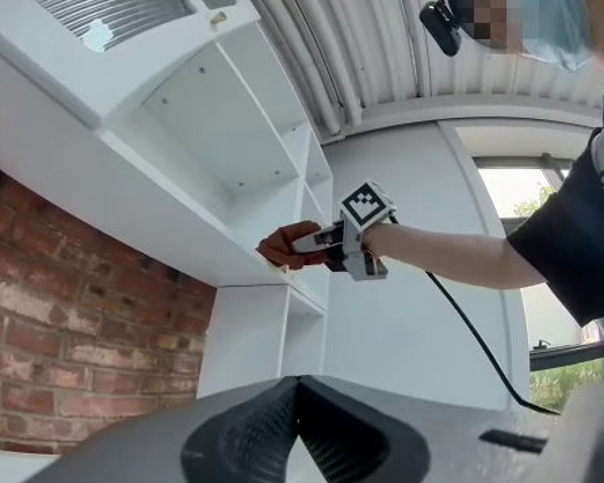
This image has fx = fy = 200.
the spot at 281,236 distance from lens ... 0.390 m.
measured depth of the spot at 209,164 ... 0.568 m.
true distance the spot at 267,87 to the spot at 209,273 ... 0.661 m.
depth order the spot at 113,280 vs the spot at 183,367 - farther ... The spot at 183,367.
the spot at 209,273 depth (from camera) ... 0.446 m.
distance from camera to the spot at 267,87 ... 0.647 m.
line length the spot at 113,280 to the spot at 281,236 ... 0.388 m.
